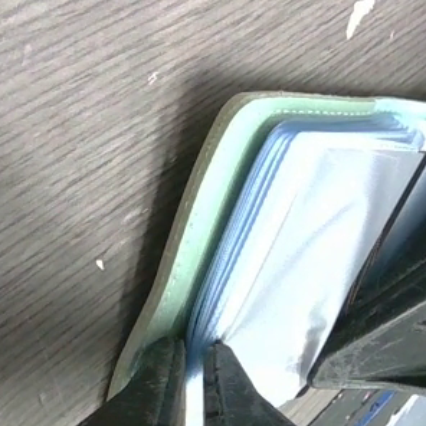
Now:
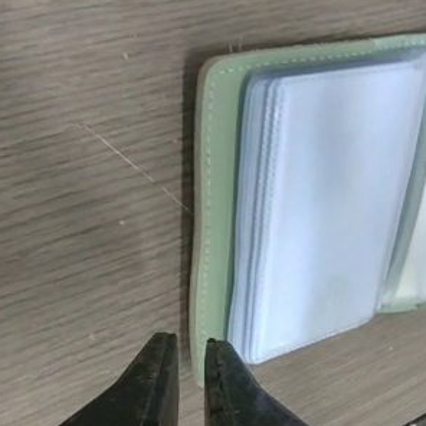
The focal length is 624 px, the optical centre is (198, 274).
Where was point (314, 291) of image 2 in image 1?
out of view
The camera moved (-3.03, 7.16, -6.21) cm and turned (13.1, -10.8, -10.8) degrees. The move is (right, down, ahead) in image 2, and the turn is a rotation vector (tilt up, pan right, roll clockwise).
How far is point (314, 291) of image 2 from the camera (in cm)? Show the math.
In image 1: out of view, so can't triangulate
Depth by eye ~ 20.1 cm
